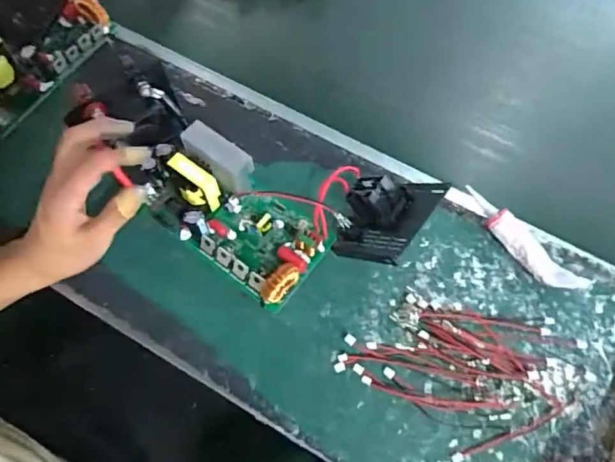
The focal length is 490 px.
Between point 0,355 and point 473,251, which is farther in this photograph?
point 0,355

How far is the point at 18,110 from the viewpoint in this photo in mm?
540

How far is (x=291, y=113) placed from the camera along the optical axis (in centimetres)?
54.3

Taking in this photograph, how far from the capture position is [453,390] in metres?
0.42

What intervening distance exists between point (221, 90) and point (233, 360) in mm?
306

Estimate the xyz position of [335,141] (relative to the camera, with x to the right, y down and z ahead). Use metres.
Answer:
(0.031, -0.098, 0.533)

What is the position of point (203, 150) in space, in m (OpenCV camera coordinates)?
(-0.099, -0.077, 0.460)

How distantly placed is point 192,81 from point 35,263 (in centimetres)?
26.9

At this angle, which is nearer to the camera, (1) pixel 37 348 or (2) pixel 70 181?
(2) pixel 70 181

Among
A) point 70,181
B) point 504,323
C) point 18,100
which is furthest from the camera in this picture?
point 18,100

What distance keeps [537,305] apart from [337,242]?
19.5 centimetres

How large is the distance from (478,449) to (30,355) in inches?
21.16

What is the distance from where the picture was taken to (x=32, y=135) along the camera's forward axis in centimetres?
54.0

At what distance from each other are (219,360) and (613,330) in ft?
1.18

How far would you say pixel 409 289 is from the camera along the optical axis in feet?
1.49

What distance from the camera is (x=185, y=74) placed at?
568 mm

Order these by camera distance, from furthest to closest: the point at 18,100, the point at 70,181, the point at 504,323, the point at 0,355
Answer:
the point at 0,355 > the point at 18,100 > the point at 504,323 > the point at 70,181

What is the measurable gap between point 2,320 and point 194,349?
35.0 centimetres

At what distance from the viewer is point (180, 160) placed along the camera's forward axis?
0.45 metres

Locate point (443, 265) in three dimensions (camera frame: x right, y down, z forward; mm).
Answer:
(132, 34, 469)

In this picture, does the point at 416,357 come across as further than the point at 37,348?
No

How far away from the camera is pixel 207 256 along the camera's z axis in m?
0.46

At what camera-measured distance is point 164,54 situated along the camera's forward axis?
1.899ft
